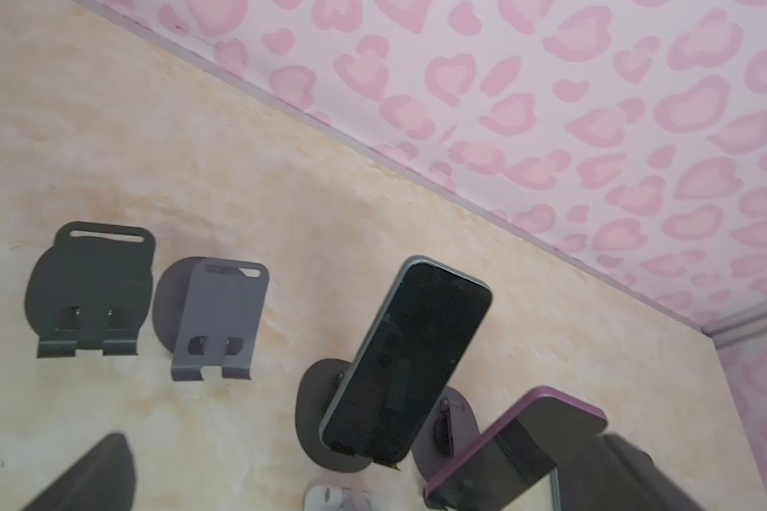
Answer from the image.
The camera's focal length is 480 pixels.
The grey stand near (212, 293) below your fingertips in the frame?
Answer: No.
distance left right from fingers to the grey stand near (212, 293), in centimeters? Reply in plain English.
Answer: To line the gripper up with the grey stand near (212, 293), it needs to move 10.2 cm to the left.
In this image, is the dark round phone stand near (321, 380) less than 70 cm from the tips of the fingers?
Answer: yes
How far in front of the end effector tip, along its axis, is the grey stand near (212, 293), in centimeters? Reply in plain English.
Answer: The remaining forward travel before the fingers are even with the grey stand near (212, 293) is 21.9 cm.
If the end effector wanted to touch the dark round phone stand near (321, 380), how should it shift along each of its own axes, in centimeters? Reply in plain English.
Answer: The hand-frame displacement from the fingertips to the dark round phone stand near (321, 380) is 2.8 cm to the left, 23.3 cm down and 23.7 cm forward.
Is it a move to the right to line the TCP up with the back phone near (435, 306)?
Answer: yes
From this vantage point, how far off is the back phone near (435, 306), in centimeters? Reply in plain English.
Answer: Measured from the camera, the back phone near (435, 306) is 32.0 cm away.
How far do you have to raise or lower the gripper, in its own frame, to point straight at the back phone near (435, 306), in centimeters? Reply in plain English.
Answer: The gripper's vertical error to the back phone near (435, 306), expressed in its own frame, is 12.1 cm down.
